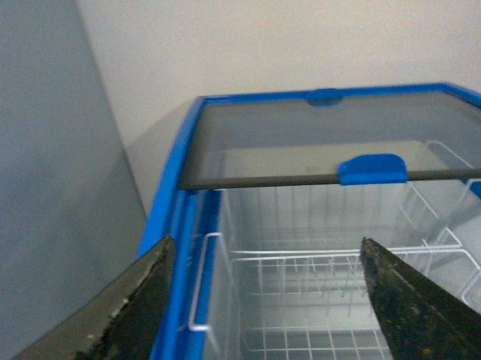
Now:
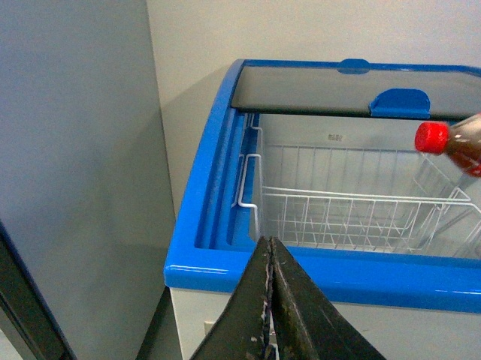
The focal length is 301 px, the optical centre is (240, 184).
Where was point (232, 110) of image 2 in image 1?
[181, 191]
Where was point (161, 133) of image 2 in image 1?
[129, 175]
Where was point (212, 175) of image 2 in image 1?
hidden
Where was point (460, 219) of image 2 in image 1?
[451, 263]
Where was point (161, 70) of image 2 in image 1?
[119, 111]
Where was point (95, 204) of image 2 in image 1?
[53, 285]
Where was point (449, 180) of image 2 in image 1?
[437, 217]
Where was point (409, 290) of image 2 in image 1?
out of view
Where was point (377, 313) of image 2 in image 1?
out of view
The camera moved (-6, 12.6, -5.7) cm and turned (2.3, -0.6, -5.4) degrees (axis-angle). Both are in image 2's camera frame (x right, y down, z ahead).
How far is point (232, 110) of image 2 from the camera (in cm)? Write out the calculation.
Match in image 1: (181, 191)
Lens distortion: small
Without the rotation = (181, 191) rotated by (-2.3, 0.6, 5.4) degrees = (183, 198)
Parallax in y = 198 − 110 = 88 px
Pixels from centre = 198 − 184 = 14 px
Depth = (focal length × move down − pixels from centre × move ahead) ÷ parallax = (301 × 12.6 − 14 × (-5.7)) ÷ 88 = (3792.6 − (-79.8)) ÷ 88 = 3872.4 ÷ 88 = 44.0 cm
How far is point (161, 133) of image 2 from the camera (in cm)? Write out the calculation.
Match in image 1: (129, 175)
Lens distortion: small
Without the rotation = (129, 175) rotated by (-2.3, 0.6, 5.4) degrees = (133, 177)
Parallax in y = 177 − 133 = 44 px
Pixels from centre = 177 − 184 = -7 px
Depth = (focal length × move down − pixels from centre × move ahead) ÷ parallax = (301 × 12.6 − (-7) × (-5.7)) ÷ 44 = (3792.6 − 39.9) ÷ 44 = 3752.7 ÷ 44 = 85.3 cm
